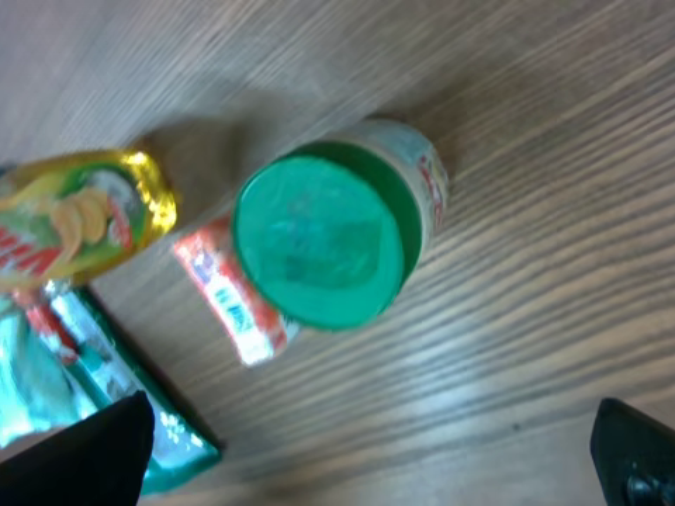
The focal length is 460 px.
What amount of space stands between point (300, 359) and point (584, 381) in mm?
170

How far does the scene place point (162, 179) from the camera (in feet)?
0.935

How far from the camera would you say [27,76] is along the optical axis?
29.8cm

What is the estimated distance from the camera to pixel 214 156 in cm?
26.4

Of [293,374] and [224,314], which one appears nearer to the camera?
[224,314]

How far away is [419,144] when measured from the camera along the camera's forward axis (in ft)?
0.631

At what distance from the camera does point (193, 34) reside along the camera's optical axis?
23.9 cm

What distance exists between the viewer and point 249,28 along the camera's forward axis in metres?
0.225

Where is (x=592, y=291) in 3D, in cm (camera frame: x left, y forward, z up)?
(-12.2, 20.8, -1.8)

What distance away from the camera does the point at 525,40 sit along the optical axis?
17.9 centimetres

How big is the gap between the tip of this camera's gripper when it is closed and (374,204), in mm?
71

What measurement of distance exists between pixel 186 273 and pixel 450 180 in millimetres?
188

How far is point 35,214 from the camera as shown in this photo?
218mm

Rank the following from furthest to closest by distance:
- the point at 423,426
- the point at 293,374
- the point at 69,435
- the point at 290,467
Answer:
1. the point at 290,467
2. the point at 293,374
3. the point at 423,426
4. the point at 69,435

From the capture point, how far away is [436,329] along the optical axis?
251 mm

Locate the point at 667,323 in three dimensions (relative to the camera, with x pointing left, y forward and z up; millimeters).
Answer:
(-154, 200, -33)

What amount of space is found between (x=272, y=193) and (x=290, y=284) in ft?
0.115

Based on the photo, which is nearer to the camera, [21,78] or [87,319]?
[21,78]

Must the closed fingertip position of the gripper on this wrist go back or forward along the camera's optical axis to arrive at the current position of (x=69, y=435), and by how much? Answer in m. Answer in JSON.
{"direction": "back", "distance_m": 0.018}

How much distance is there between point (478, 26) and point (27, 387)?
410 mm

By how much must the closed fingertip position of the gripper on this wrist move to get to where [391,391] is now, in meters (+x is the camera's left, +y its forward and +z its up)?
(-0.027, 0.188, -0.052)

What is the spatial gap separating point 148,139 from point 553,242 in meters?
0.233

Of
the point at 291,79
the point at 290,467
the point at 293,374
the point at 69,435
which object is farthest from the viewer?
the point at 290,467

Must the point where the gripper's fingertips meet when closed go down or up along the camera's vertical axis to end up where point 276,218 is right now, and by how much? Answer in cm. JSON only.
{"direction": "up", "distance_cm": 4.7}

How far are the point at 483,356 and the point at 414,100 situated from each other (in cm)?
14.1

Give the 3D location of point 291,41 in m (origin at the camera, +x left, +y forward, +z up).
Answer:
(0.021, 0.219, 0.101)
